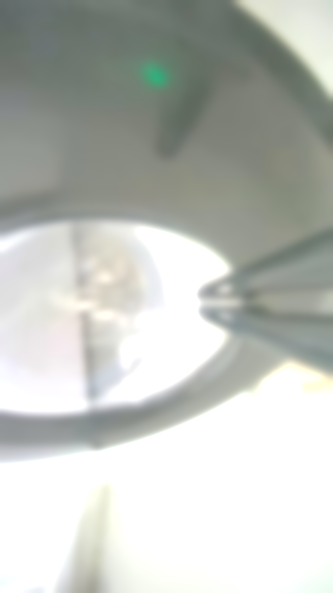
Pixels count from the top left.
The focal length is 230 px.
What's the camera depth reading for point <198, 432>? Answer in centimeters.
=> 46
